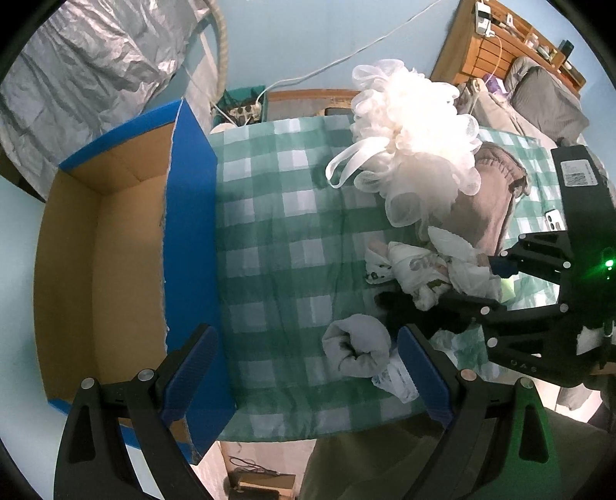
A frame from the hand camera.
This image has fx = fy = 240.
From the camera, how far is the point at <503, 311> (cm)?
It's about 11.1 cm away.

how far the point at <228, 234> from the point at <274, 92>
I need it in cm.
approx 123.9 cm

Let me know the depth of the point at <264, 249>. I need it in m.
Close to 0.244 m.

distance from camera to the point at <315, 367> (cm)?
I'd estimate 21.5 cm.

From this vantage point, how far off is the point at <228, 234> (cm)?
Its depth is about 24.8 cm.

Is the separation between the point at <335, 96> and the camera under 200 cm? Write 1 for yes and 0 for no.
1

